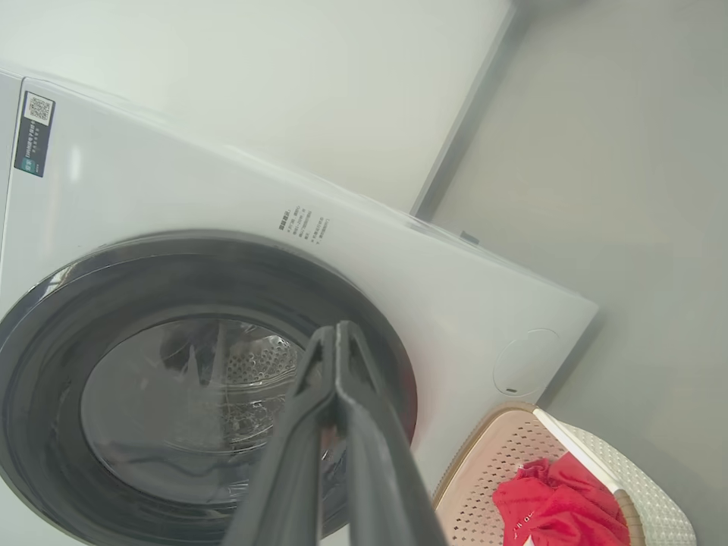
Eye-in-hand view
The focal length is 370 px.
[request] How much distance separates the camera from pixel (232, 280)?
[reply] Pixel (232, 280) sits about 0.328 m away.
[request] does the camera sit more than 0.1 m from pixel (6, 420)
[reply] yes
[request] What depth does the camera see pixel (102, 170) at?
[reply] Around 0.303 m.
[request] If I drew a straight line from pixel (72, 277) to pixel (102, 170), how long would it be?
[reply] The distance is about 0.097 m.
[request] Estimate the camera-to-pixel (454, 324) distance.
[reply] Approximately 0.455 m.
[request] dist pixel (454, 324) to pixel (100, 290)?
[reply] Best guess: 0.374 m.
